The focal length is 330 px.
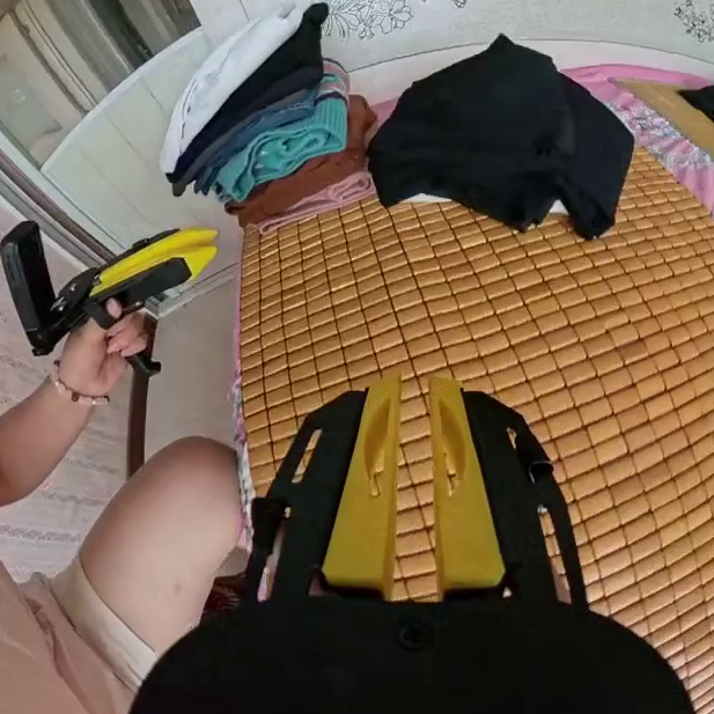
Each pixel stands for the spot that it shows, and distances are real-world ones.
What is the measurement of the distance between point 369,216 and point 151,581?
0.563 m

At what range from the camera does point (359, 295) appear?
1.346ft

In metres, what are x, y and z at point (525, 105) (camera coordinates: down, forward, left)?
(-0.279, 0.262, -0.169)

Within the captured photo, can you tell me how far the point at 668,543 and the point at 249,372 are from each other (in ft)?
1.699

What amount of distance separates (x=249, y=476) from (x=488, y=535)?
354 mm

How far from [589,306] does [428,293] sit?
0.190 metres

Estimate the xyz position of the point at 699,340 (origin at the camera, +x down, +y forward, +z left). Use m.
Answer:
(-0.028, 0.238, -0.389)

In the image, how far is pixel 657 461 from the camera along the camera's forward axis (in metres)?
0.216

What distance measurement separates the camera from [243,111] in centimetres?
38.7

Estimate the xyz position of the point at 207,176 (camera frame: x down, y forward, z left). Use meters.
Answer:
(-0.298, 0.476, 0.257)

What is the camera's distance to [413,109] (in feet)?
1.100

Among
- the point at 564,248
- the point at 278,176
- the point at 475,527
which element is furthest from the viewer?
the point at 278,176

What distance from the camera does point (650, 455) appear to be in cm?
22.1

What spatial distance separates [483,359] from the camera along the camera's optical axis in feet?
1.053

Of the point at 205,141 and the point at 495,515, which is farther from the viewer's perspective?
the point at 205,141

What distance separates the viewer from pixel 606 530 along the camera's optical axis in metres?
0.212

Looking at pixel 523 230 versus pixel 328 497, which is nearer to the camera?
pixel 328 497

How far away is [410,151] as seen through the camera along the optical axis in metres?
0.341

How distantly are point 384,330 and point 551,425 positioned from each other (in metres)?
0.209

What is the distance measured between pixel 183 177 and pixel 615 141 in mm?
652

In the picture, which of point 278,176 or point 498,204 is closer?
point 498,204

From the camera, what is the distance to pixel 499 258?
14.42 inches

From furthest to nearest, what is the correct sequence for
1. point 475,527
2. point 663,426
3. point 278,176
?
point 278,176, point 663,426, point 475,527
